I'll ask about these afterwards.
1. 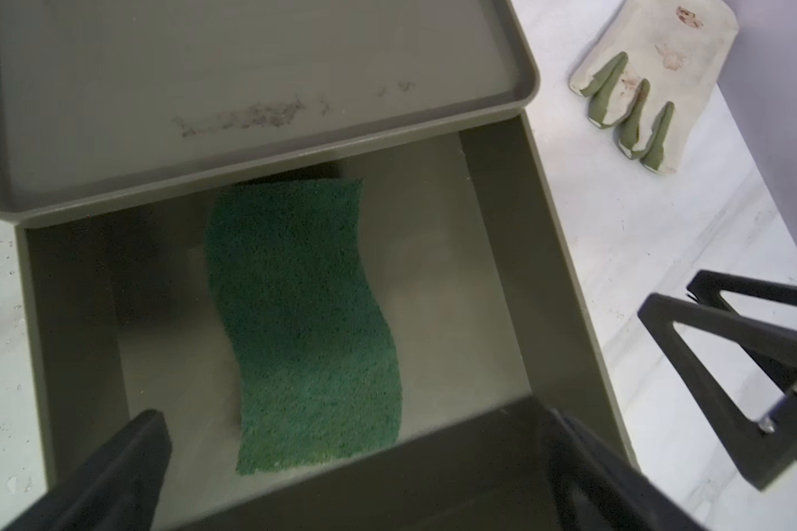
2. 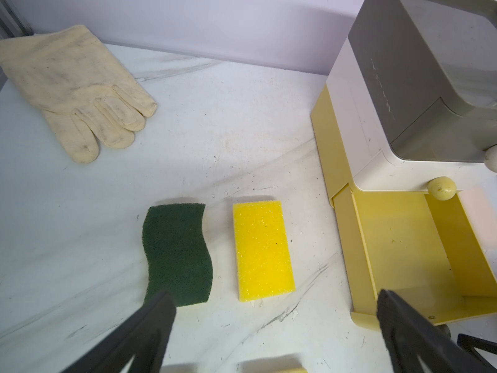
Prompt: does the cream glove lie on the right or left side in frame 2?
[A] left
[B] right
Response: A

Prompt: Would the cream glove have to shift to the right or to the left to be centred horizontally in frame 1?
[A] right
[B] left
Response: B

